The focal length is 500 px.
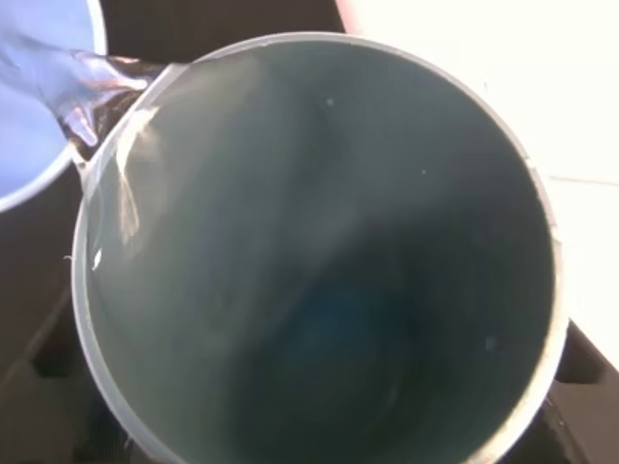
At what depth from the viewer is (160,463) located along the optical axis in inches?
2.47

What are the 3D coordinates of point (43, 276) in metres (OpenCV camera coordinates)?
(-0.126, 0.021, 0.224)

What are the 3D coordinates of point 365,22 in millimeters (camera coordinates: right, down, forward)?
(41, -160, 389)

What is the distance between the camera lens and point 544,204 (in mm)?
80

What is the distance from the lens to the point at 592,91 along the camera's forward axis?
0.375 m

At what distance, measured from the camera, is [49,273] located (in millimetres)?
226

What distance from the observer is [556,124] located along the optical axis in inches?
15.27

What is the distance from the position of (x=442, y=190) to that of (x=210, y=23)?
0.743 ft

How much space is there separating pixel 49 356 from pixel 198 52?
0.231 meters

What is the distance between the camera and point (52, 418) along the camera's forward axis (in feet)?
0.225

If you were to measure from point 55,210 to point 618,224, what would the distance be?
0.402 meters

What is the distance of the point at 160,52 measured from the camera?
0.255 meters

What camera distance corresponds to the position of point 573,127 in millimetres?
387

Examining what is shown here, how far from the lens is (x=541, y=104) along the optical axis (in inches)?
15.10

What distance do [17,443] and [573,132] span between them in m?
0.412

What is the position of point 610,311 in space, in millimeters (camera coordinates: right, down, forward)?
(246, 66, 431)
